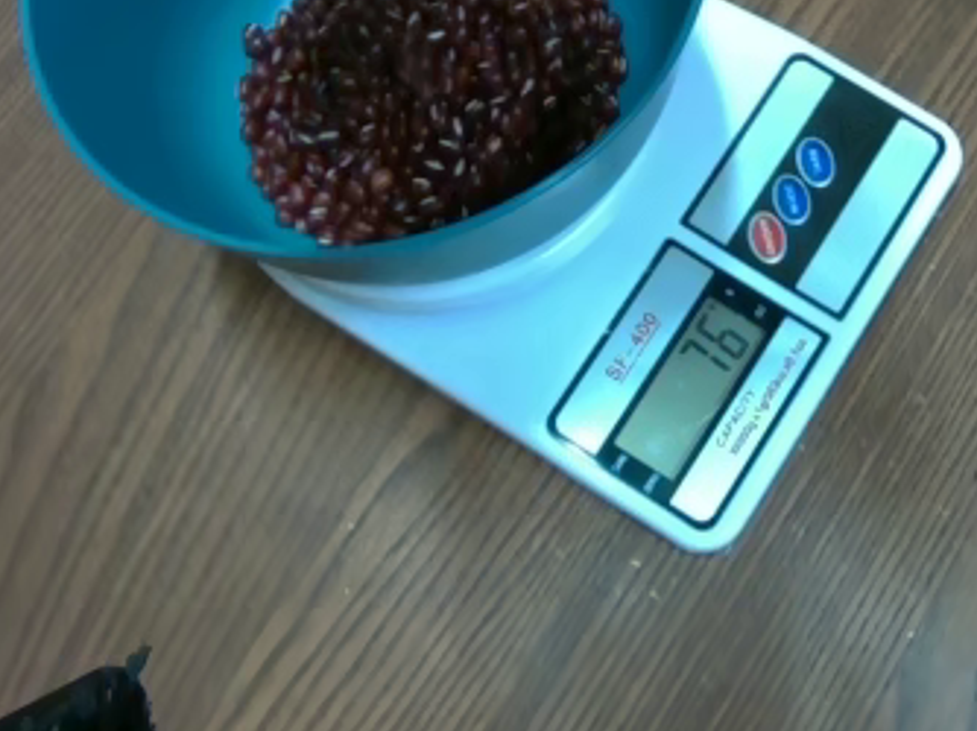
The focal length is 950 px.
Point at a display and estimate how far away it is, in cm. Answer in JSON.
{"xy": [662, 431], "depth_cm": 27.2}
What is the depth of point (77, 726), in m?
0.082
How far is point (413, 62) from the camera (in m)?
0.268
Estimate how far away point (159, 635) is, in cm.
28.6
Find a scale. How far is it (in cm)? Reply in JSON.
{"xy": [642, 346], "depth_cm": 27.6}
